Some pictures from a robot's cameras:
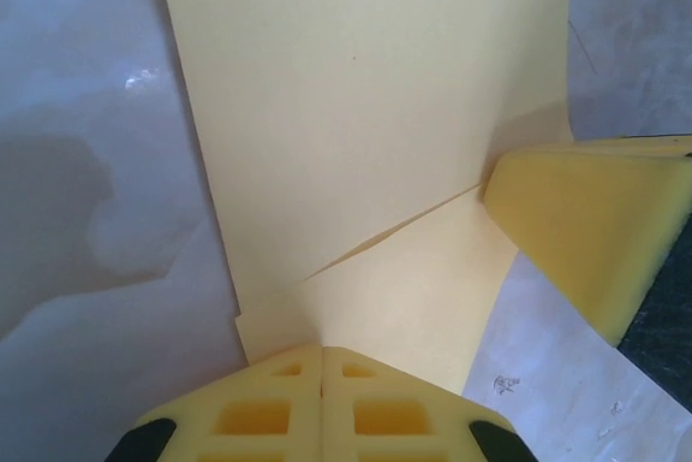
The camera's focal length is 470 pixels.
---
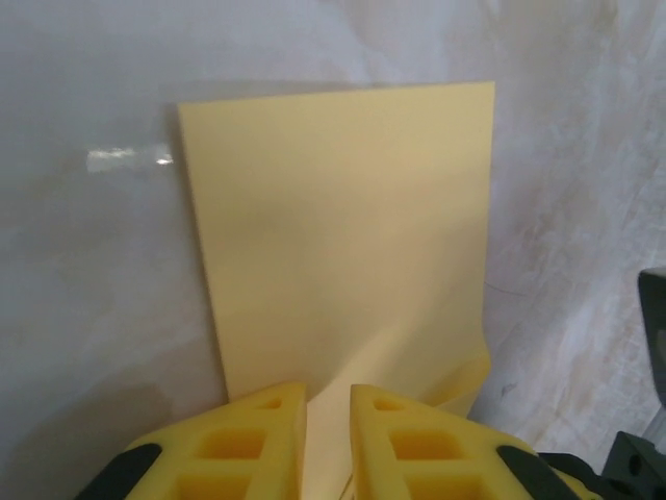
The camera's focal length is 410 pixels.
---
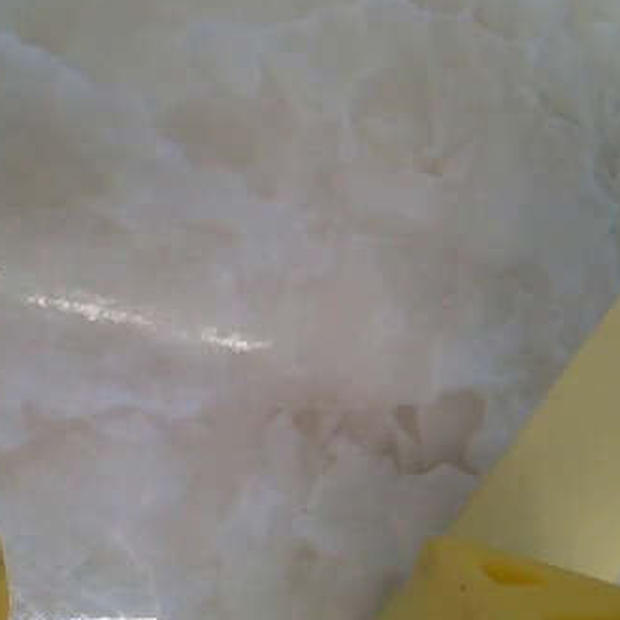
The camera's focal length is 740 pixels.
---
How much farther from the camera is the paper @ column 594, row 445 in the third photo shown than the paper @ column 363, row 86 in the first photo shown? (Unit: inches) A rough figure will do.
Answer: 7
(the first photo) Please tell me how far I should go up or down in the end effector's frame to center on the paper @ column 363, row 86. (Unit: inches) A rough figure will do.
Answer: 2 up
